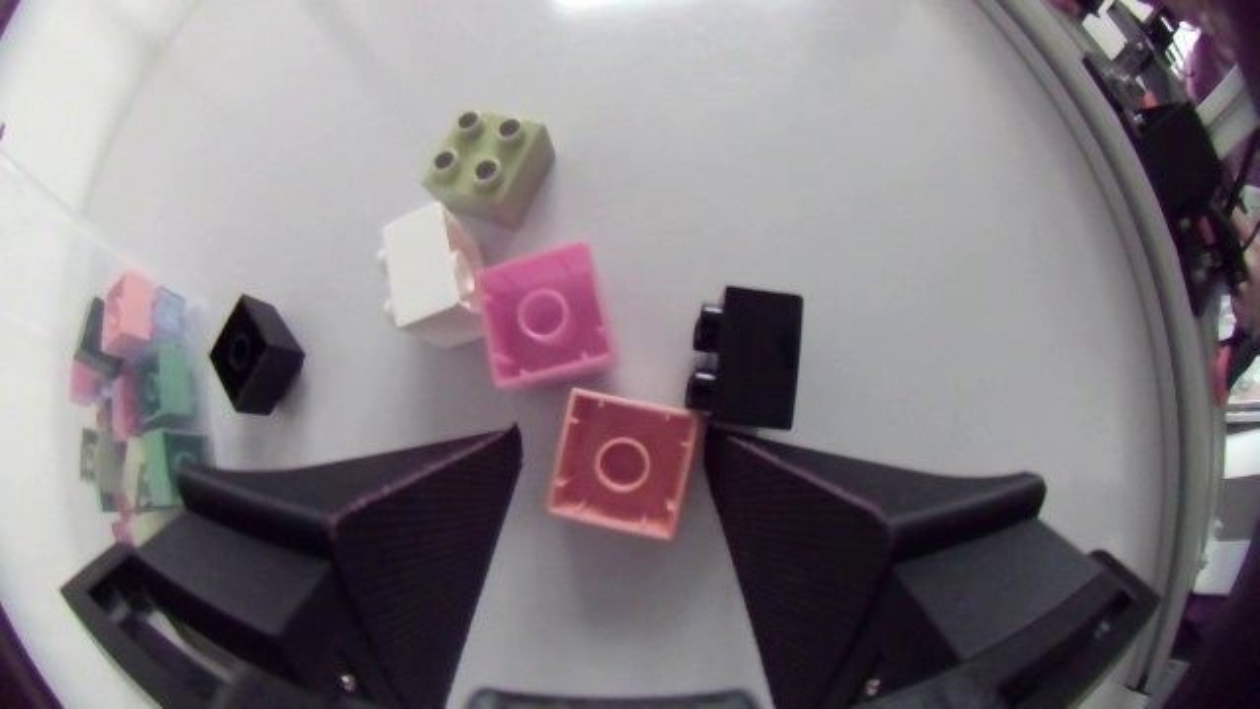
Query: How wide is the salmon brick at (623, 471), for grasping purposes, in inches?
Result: 1.2 inches
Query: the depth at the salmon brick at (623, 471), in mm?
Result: 105 millimeters
